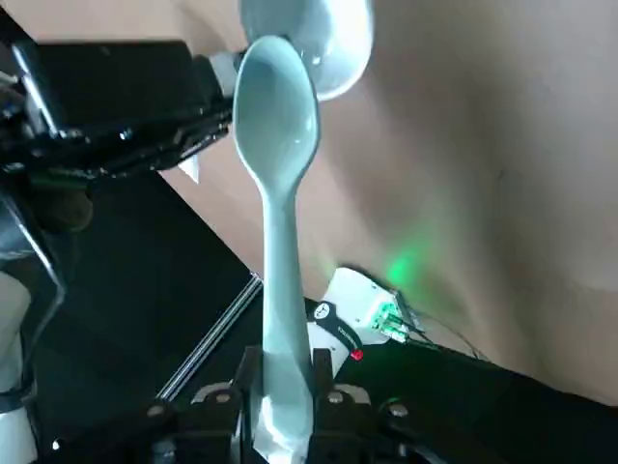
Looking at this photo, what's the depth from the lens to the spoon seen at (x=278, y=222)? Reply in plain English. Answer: Roughly 15.7 centimeters from the viewpoint.
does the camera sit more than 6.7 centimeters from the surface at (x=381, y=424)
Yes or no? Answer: Yes
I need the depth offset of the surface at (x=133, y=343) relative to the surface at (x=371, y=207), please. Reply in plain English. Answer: About 67.9 centimeters further away.
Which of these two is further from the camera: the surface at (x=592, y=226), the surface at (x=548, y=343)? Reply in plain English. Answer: The surface at (x=548, y=343) is further away.
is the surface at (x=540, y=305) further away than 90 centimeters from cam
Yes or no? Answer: No
